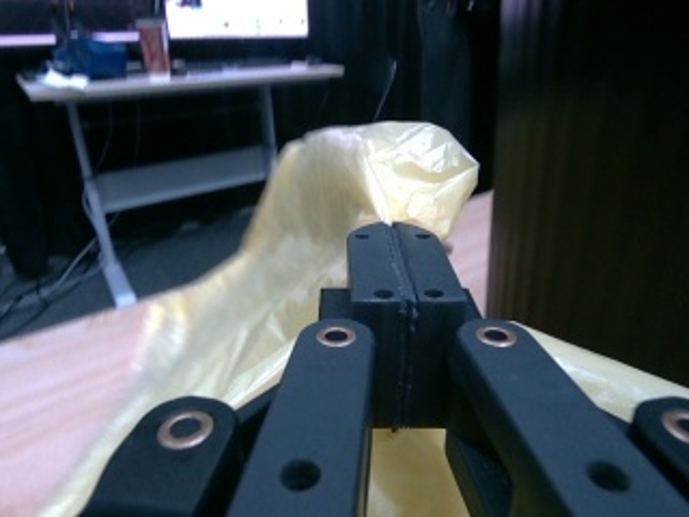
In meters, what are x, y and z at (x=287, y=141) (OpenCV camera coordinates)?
(-0.274, -0.566, 2.262)

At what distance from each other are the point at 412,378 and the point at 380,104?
2028 mm

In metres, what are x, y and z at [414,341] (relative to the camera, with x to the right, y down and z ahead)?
(0.013, 0.015, 0.086)

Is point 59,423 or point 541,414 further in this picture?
point 59,423

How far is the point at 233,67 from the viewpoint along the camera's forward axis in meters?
1.723

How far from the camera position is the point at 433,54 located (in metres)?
1.445

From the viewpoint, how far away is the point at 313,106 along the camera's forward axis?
2300 mm

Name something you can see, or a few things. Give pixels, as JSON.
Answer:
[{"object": "bag", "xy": [252, 302]}]

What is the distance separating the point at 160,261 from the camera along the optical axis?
200.8 cm

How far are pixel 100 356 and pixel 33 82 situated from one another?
1304 mm

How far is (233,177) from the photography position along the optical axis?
2.099m

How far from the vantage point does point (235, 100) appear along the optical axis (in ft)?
6.914

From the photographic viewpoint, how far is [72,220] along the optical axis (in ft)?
6.337

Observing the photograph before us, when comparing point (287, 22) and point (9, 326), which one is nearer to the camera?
point (9, 326)

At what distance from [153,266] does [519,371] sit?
2.072 meters

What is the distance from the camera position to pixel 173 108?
197.9 cm

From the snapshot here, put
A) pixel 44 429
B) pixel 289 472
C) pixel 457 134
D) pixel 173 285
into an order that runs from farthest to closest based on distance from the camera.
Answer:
1. pixel 173 285
2. pixel 457 134
3. pixel 44 429
4. pixel 289 472

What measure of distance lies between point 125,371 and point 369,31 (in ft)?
7.993
